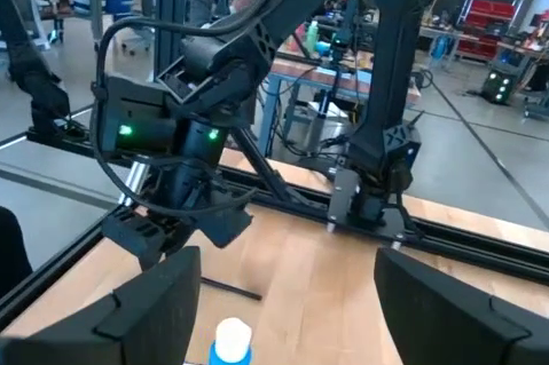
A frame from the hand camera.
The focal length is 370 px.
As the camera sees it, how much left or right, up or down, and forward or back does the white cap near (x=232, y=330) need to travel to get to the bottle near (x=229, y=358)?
Left: 0 centimetres; down: 2 centimetres; back: 0 centimetres
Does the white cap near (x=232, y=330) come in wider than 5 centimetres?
No
